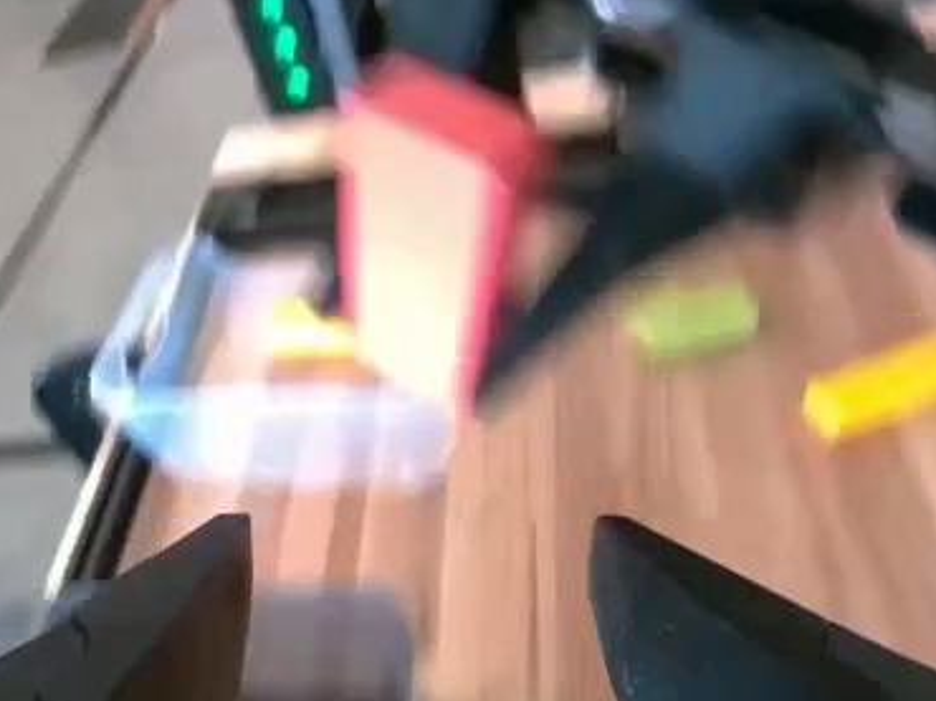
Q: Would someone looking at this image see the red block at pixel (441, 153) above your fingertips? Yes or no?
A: yes
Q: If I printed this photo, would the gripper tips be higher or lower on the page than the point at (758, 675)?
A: higher
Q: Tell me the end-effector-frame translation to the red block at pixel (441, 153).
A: 0.2cm right; 5.0cm up; 3.7cm forward
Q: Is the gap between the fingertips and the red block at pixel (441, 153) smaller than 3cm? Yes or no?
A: no
